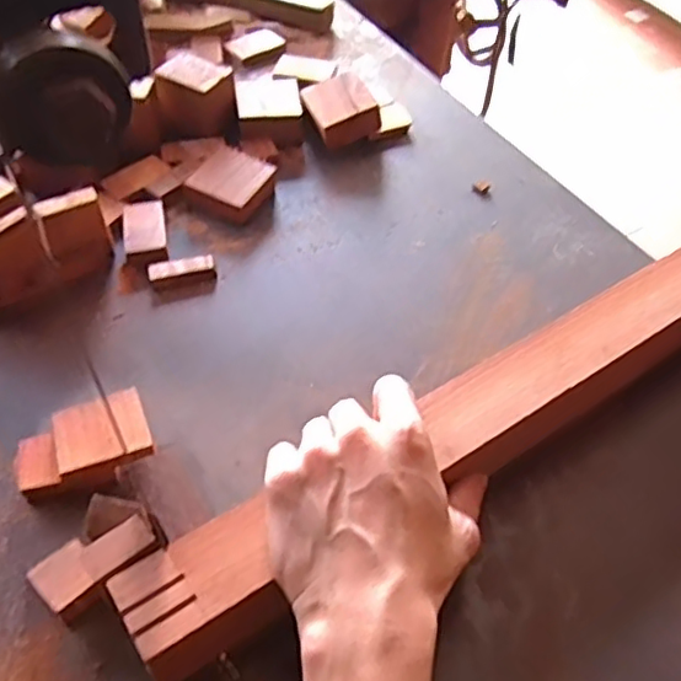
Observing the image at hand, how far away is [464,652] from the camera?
1.212 ft

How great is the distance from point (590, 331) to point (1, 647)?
36.7 centimetres

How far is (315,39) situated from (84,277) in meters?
0.38

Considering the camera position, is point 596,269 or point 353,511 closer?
point 353,511

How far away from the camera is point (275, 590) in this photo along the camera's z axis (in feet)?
1.12

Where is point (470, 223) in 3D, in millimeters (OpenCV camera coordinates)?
(105, -95, 583)

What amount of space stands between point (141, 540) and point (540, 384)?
0.23 metres

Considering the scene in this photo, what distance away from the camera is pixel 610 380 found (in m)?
0.48

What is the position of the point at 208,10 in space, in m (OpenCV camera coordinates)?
(-0.140, -0.350, 0.776)

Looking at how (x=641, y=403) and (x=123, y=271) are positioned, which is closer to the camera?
(x=641, y=403)

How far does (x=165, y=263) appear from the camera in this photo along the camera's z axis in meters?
0.54

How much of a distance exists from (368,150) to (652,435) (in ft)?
1.14

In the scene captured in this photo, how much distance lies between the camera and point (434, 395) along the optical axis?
413mm

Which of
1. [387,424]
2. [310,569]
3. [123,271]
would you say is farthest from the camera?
[123,271]

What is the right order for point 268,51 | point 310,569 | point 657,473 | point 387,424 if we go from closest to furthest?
point 310,569, point 387,424, point 657,473, point 268,51

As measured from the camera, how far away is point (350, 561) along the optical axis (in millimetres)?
324

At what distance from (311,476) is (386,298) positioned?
8.26 inches

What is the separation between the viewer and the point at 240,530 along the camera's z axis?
35.9 cm

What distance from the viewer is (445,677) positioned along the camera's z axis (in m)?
0.36

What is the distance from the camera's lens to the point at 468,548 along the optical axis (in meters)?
0.36

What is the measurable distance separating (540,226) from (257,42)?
0.36m

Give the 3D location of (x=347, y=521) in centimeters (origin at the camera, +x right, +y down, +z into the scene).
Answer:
(0.3, 8.3, 33.3)

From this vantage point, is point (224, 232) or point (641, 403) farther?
point (224, 232)
